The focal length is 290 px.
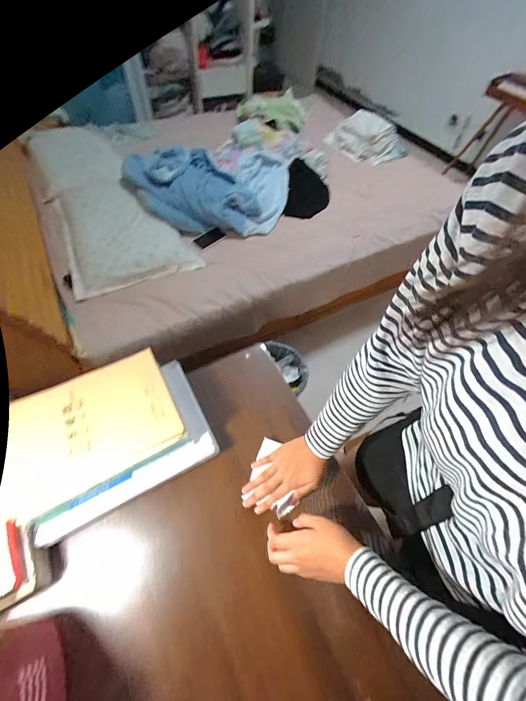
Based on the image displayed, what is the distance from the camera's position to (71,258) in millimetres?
1226

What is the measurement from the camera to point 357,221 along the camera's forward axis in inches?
57.98

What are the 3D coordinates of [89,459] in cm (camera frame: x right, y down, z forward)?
(-27.0, 17.0, 45.7)

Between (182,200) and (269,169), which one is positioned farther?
(269,169)

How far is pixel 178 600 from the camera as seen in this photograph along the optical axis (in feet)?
1.57

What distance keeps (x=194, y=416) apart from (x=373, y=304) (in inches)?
57.68

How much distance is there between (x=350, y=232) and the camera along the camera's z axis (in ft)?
4.66

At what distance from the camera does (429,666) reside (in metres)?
0.29

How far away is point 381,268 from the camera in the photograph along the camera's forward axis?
1.53m

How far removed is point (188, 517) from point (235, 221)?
1242 millimetres

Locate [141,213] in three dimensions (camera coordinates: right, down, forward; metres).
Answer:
(-0.533, -0.601, 1.287)

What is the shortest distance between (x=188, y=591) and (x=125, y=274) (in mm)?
1076

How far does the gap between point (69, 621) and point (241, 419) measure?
15.37 inches

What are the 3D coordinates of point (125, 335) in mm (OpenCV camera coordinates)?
(-511, -55, 1090)

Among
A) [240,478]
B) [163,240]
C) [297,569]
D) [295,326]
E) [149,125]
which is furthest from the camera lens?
[149,125]

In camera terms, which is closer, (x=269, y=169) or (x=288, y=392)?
(x=288, y=392)

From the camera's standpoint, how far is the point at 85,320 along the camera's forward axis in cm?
104.1

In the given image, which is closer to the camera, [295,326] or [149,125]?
[295,326]

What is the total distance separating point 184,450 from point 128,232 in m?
1.03

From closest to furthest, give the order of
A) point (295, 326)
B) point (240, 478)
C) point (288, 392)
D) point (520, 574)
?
point (520, 574), point (240, 478), point (288, 392), point (295, 326)

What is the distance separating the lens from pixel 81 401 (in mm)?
506

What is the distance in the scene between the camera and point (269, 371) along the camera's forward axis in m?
0.68

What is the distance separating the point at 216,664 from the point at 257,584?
116 mm
